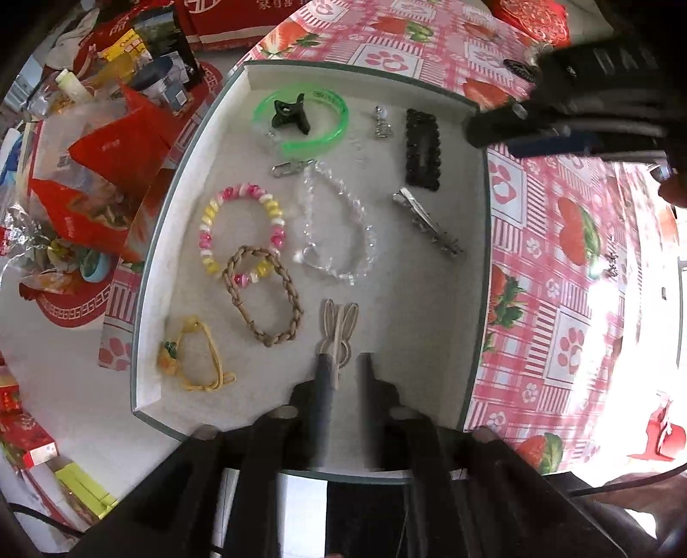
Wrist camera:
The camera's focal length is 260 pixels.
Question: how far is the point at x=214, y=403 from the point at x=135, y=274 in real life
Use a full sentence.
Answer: The point at x=135, y=274 and the point at x=214, y=403 sit about 11.6 centimeters from each other.

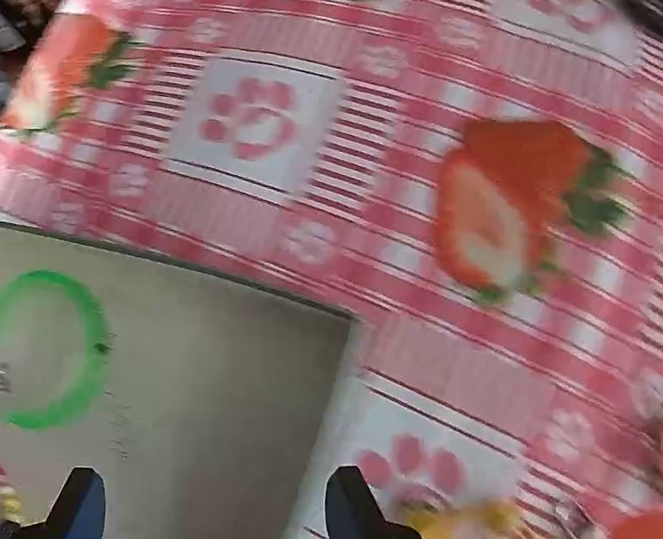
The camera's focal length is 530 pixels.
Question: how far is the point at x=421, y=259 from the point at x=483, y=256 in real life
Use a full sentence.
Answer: The point at x=483, y=256 and the point at x=421, y=259 sit about 2.5 centimeters from each other.

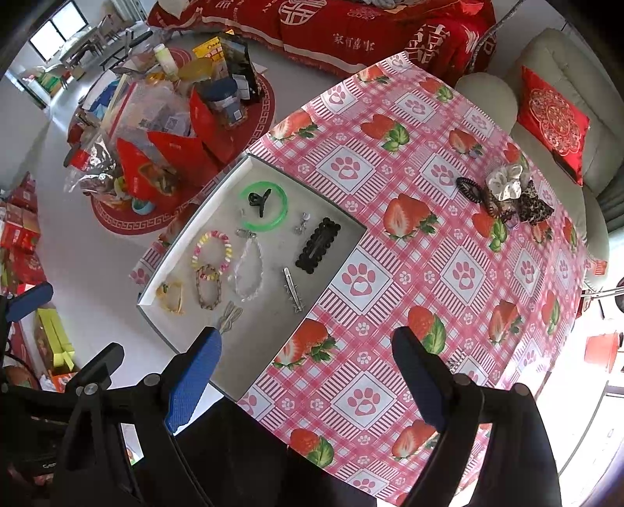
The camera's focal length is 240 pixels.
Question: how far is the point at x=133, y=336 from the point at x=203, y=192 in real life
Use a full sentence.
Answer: The point at x=203, y=192 and the point at x=133, y=336 sit about 93.8 centimeters from each other.

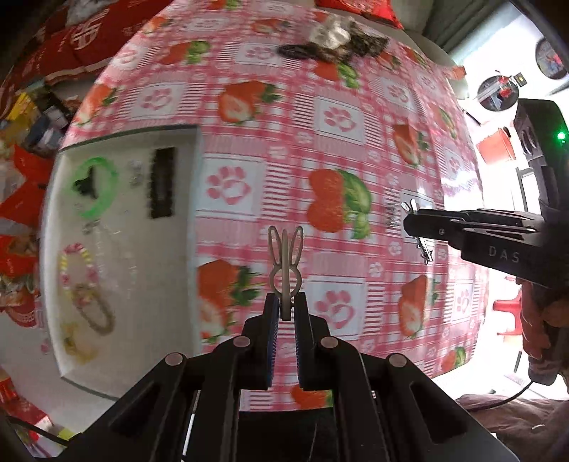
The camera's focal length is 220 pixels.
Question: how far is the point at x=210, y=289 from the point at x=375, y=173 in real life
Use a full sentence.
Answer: The point at x=375, y=173 and the point at x=210, y=289 sit about 24.5 centimeters from each other.

